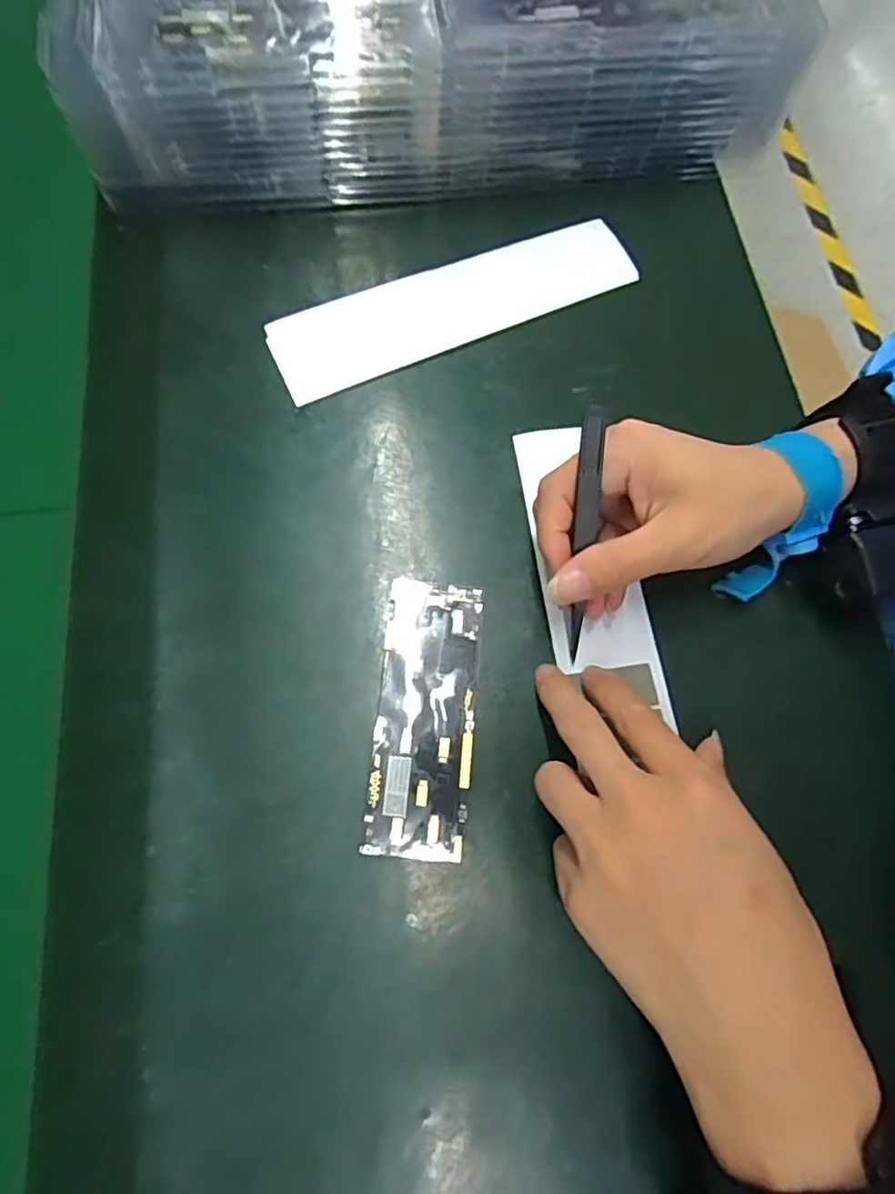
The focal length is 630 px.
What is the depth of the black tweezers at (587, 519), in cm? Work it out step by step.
Opposite edges: (598, 408), (572, 663)
Actual size across the view ≈ 11.2 cm
Size in pixels = √((598 - 572)² + (663 - 408)²) = 256 px
Distance = focal length × actual size / size in pixels = 630 × 11.2 / 256 = 27.6 cm
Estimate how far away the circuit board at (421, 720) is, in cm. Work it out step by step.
Opposite edges: (441, 587), (409, 860)
Actual size across the view ≈ 12.6 cm
Size in pixels = √((441 - 409)² + (860 - 587)²) = 275 px
Distance = focal length × actual size / size in pixels = 630 × 12.6 / 275 = 28.9 cm
